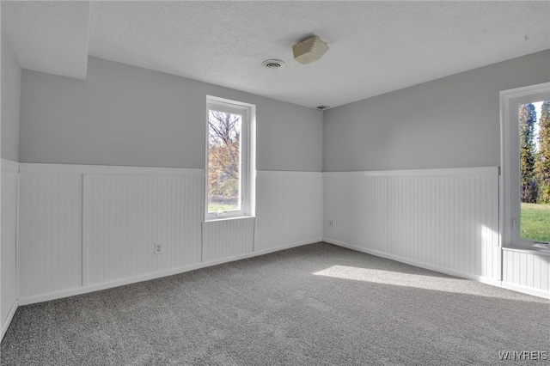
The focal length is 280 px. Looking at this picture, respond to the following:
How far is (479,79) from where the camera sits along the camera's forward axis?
303cm

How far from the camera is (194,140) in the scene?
3408 mm

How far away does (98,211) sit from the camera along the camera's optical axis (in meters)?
2.75

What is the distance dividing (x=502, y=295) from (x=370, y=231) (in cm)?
171

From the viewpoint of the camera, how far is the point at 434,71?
316 cm

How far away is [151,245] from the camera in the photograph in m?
3.08

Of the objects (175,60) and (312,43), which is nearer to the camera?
(312,43)

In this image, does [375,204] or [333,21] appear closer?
[333,21]

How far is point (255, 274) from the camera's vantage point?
3.21m

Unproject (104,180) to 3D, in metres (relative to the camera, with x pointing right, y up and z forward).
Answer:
(-1.72, 0.02, 2.79)

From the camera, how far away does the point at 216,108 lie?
3748mm

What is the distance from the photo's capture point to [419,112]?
358cm

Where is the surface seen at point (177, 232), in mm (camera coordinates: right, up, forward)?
(-1145, -580, 3256)

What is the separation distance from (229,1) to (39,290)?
289 centimetres

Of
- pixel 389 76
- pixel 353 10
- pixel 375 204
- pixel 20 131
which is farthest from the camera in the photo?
pixel 375 204

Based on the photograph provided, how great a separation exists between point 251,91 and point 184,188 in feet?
5.33

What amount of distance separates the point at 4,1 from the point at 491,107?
13.5ft

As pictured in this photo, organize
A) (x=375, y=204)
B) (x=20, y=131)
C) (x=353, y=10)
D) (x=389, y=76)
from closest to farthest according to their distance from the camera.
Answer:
(x=353, y=10) < (x=20, y=131) < (x=389, y=76) < (x=375, y=204)

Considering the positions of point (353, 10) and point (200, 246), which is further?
point (200, 246)

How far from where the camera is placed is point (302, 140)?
15.2 ft

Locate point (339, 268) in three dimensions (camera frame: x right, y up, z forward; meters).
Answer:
(0.80, -1.06, 3.44)

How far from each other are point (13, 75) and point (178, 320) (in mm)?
2312

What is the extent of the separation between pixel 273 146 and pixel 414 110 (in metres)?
1.98
